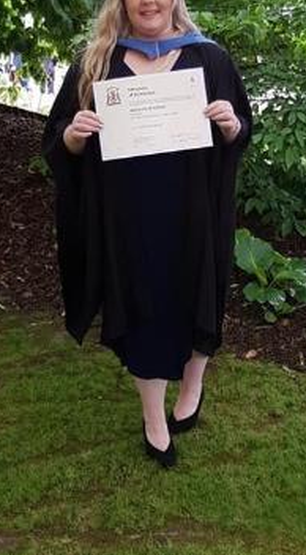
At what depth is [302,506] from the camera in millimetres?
2391

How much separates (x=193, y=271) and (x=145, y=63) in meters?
0.73

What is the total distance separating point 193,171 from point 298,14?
6.62 feet

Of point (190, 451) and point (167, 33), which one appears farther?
point (190, 451)

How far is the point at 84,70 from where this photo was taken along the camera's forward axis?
6.56 feet

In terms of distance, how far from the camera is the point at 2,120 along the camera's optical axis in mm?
6630

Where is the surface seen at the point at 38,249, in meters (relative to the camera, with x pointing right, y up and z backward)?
(-0.76, 0.19, -4.18)

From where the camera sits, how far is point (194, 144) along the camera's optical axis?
193 centimetres

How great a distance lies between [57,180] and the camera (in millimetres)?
2147

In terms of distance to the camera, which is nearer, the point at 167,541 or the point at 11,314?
the point at 167,541

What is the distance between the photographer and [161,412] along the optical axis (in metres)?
2.54

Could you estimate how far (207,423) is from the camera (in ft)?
9.27

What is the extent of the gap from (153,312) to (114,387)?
3.05 ft

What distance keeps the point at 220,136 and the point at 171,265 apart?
492 millimetres

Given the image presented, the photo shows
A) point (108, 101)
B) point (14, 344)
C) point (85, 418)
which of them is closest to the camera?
point (108, 101)

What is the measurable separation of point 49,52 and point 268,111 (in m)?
3.12

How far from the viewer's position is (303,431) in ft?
9.06

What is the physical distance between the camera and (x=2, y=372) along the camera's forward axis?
10.5ft

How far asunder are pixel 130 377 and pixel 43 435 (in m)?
0.55

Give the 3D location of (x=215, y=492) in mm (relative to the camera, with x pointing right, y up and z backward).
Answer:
(242, -812, -2469)

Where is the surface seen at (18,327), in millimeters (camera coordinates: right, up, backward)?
(-755, -268, -3586)

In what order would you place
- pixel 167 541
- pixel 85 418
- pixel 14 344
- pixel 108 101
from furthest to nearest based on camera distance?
1. pixel 14 344
2. pixel 85 418
3. pixel 167 541
4. pixel 108 101

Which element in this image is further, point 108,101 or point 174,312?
point 174,312
